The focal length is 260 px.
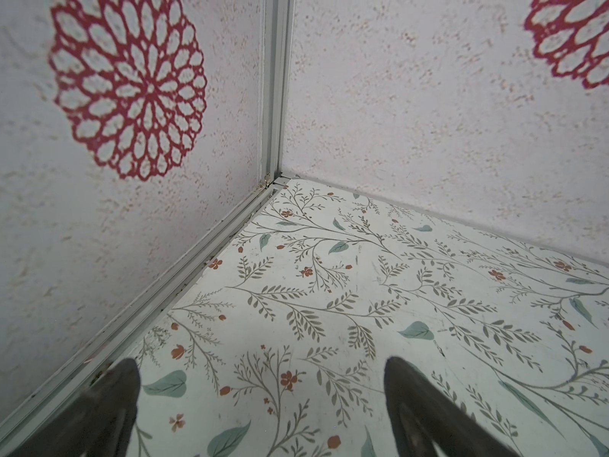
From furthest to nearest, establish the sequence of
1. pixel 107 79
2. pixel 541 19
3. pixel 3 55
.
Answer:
pixel 541 19 > pixel 107 79 > pixel 3 55

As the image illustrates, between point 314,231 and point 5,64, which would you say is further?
point 314,231

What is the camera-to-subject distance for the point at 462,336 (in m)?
0.267

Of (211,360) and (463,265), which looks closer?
(211,360)

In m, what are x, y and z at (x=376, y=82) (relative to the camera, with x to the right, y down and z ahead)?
(0.102, -0.202, 0.397)

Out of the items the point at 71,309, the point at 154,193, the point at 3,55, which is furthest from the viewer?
the point at 154,193

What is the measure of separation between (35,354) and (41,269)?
0.262 feet

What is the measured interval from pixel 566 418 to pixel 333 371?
0.565 ft

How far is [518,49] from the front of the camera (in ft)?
1.114

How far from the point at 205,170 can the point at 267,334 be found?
231 millimetres

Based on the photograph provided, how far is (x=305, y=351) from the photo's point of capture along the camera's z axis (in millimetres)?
229

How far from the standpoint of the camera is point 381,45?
0.374 m

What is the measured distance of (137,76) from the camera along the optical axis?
0.216 metres

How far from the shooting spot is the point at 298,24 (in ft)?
1.285

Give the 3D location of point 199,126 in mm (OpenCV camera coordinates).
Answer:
(-138, -124, 314)

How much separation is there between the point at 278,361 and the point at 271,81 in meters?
0.393

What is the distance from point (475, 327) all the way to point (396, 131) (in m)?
0.272

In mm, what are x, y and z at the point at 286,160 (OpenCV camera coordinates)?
(-42, -128, 510)

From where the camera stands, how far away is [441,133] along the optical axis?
1.321ft

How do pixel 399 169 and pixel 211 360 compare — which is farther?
pixel 399 169

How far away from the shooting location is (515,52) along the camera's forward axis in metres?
0.341

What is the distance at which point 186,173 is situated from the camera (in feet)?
1.034

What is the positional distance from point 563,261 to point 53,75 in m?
0.559
